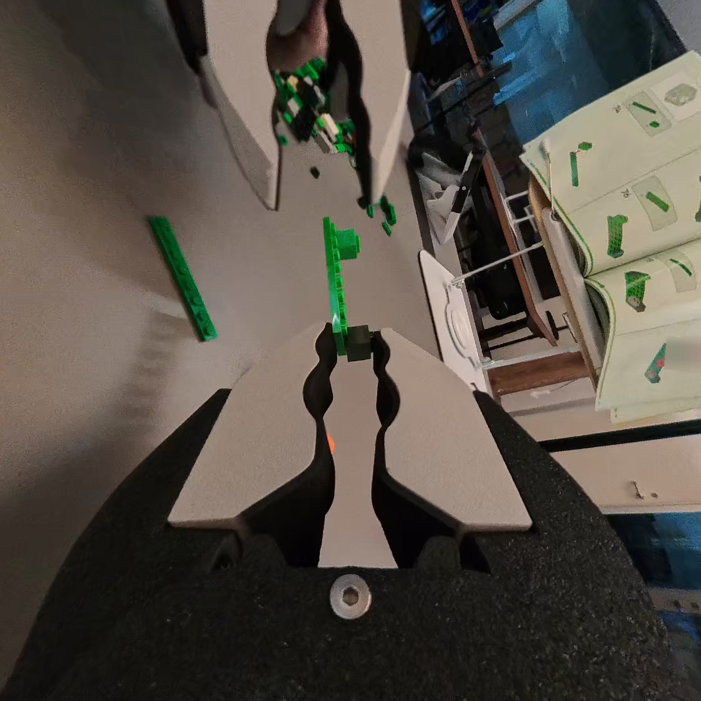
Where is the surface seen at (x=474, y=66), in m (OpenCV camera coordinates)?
(0.994, -2.280, 2.816)

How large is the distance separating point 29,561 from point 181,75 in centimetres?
25.9

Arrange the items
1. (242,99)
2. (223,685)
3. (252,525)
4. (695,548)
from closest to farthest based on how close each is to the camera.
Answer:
(223,685) < (252,525) < (242,99) < (695,548)

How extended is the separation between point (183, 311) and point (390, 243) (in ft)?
0.977

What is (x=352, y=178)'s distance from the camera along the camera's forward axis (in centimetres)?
38.3

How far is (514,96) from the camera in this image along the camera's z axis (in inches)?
177.51

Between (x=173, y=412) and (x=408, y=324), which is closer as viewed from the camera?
(x=173, y=412)

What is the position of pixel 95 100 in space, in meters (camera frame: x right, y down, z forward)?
(-0.120, -0.117, 0.166)

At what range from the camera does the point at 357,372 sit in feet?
0.913

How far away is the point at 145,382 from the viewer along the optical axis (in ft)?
0.479

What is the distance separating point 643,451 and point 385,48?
3936mm

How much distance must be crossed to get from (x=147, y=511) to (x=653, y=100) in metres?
0.568

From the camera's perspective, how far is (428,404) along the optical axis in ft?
0.292

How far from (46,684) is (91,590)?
1.1 centimetres

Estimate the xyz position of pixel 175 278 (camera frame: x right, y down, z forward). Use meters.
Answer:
(-0.085, -0.035, 0.170)

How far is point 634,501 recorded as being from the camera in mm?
2966

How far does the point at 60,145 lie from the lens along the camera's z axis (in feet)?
0.485

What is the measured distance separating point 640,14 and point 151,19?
5849mm

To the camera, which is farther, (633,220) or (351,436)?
(633,220)

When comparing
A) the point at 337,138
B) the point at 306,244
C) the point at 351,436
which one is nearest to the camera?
the point at 351,436

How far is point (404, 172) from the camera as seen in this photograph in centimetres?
54.7

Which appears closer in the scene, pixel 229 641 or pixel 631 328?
pixel 229 641

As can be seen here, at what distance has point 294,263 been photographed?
25.3 cm
